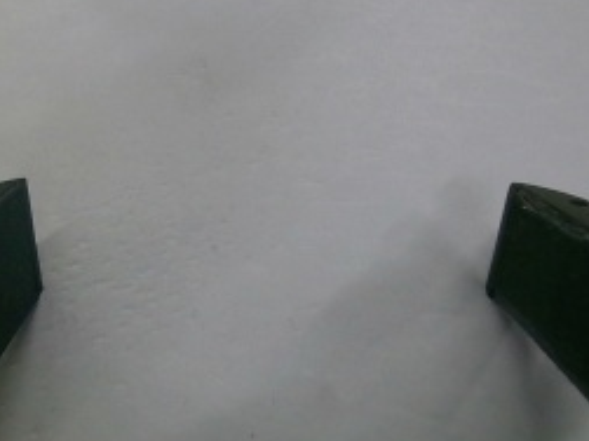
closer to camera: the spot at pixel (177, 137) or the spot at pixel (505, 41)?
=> spot at pixel (177, 137)
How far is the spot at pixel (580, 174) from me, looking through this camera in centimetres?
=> 12.3
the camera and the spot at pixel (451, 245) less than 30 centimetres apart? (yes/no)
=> yes
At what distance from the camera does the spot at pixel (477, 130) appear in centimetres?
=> 12.4
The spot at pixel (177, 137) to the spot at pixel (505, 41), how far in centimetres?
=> 8.9
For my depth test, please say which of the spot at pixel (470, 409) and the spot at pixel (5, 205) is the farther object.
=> spot at pixel (470, 409)
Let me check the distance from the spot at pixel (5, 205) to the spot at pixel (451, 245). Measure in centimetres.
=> 8.5
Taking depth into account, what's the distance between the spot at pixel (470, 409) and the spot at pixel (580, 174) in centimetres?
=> 6.1
